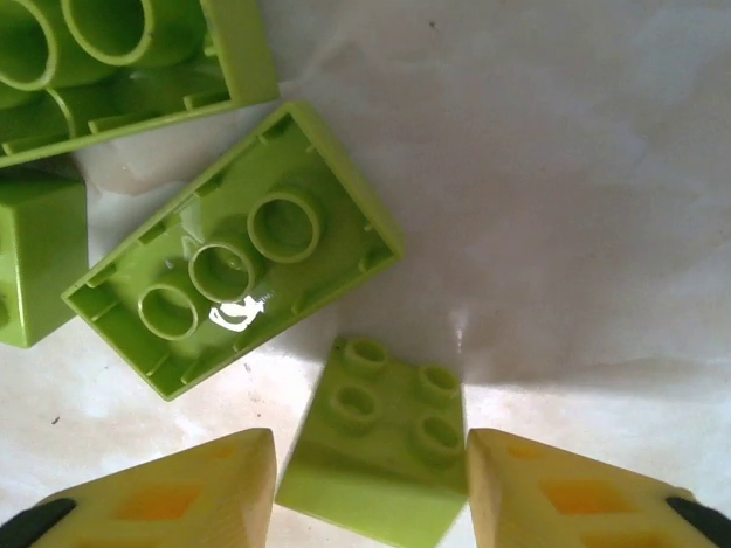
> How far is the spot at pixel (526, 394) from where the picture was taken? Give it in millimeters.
104 mm
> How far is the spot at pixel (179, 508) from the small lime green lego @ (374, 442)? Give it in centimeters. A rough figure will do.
3 cm
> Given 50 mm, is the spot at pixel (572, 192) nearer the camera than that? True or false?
false
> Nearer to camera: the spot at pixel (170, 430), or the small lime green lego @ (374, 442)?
the small lime green lego @ (374, 442)
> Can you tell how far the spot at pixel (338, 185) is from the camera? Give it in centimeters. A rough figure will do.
8 cm
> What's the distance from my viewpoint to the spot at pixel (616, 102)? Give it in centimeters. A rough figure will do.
8 cm
